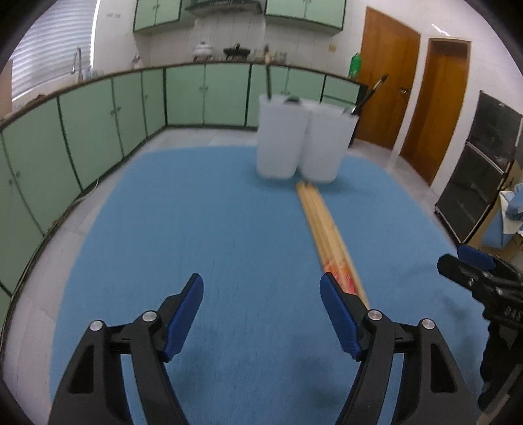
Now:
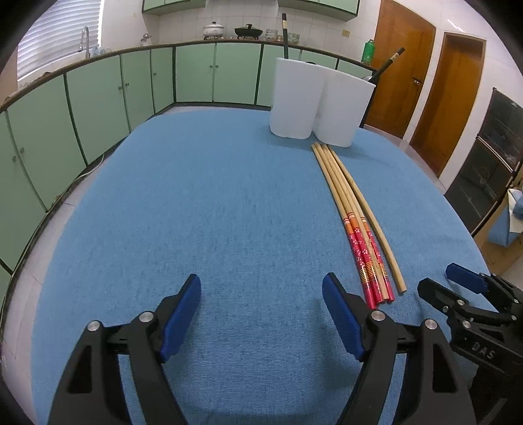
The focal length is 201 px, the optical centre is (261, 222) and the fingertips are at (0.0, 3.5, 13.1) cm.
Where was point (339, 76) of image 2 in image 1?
[322, 112]
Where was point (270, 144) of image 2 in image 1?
[256, 186]
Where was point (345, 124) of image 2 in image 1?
[329, 158]
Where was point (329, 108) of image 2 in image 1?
[313, 145]
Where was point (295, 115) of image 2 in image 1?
[279, 156]
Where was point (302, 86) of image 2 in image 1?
[285, 129]
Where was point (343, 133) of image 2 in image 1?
[327, 168]
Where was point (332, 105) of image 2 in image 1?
[316, 142]
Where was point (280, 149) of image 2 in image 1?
[266, 193]
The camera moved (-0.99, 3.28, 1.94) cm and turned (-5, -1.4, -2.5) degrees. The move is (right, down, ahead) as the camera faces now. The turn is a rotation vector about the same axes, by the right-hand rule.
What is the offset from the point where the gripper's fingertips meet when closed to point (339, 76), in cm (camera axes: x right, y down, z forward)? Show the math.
In image 1: (322, 112)
Lens distortion: too large to triangulate
Depth ≈ 20.4 cm
Right of the camera ≈ 10.7 cm
Down from the camera ≈ -19.9 cm
From the fingertips = (right, down, depth) - fingertips = (10.7, -19.9, 20.4) - (0.0, 3.5, 13.1) = (10.7, -23.4, 7.3) cm
Would closing now pinch that exact spot? no
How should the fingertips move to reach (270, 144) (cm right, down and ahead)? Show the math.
In image 1: (256, 186)
Lens distortion: too large to triangulate
Depth ≈ 26.6 cm
Right of the camera ≈ 1.3 cm
Down from the camera ≈ -10.9 cm
From the fingertips = (right, down, depth) - fingertips = (1.3, -10.9, 26.6) - (0.0, 3.5, 13.1) = (1.3, -14.4, 13.5) cm
Would closing now pinch that exact spot? no
